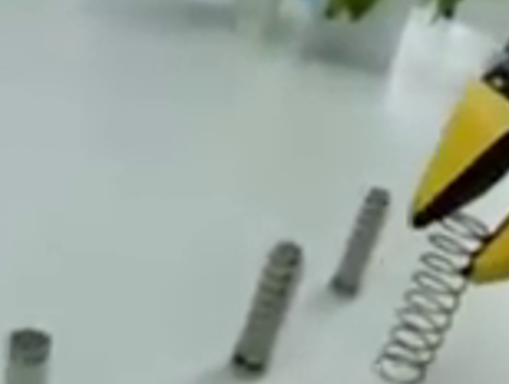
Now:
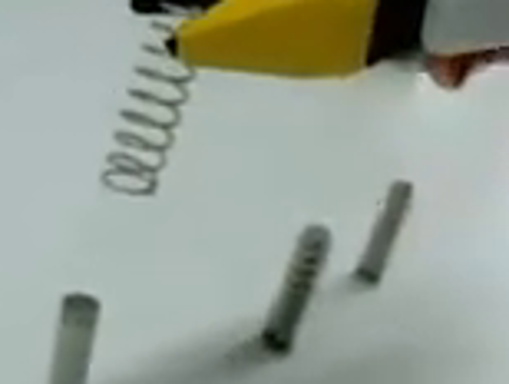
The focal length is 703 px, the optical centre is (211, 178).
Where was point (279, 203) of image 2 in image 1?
[246, 218]
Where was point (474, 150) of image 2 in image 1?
hidden
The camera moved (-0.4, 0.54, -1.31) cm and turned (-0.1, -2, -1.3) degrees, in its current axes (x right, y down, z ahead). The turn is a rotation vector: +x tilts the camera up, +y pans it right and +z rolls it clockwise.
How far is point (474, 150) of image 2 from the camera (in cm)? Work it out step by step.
Match in image 1: hidden, so can't triangulate
Depth ≈ 66.7 cm
